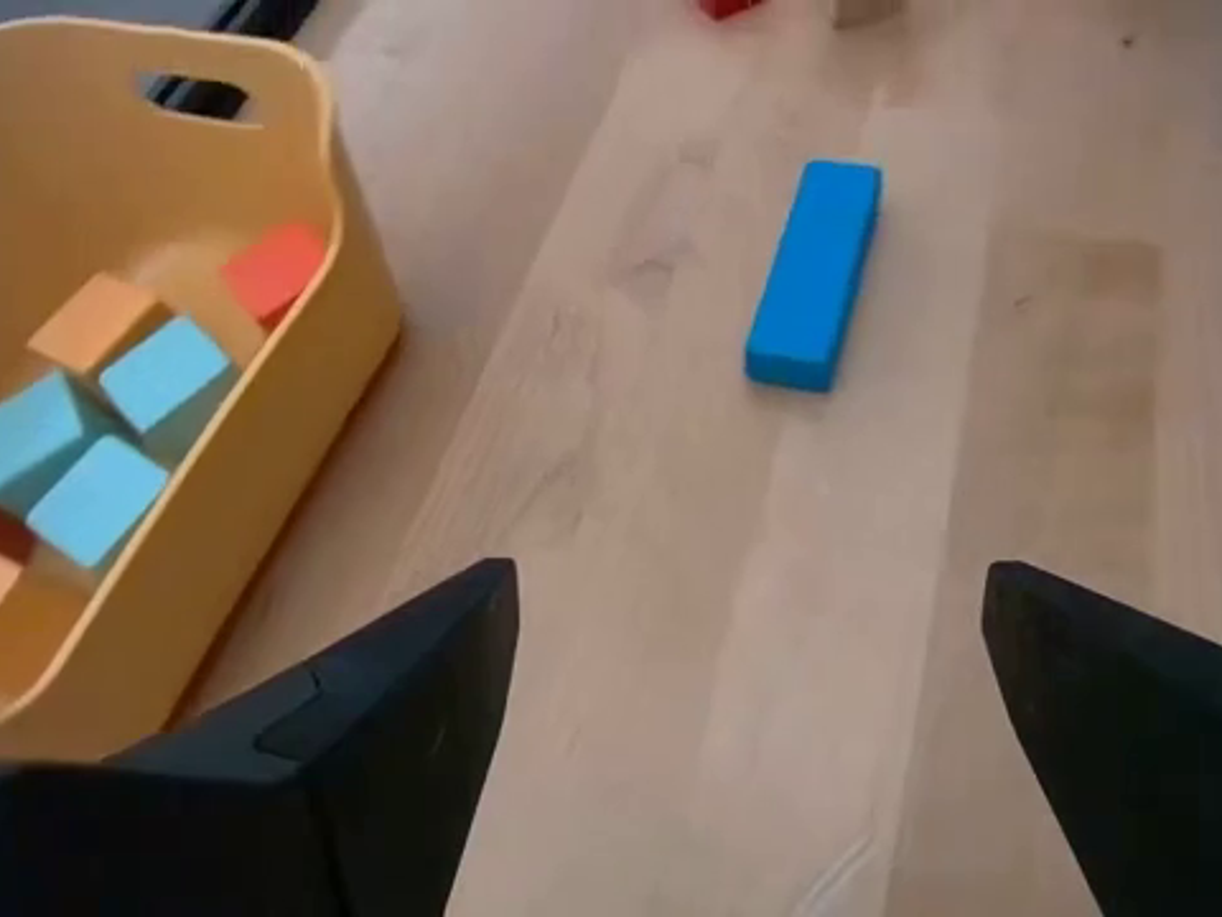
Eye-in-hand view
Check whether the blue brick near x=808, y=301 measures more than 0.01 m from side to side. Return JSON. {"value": true}
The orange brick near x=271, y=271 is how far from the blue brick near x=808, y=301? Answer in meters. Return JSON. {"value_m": 0.156}
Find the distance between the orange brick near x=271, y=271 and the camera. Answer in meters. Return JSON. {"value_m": 0.240}
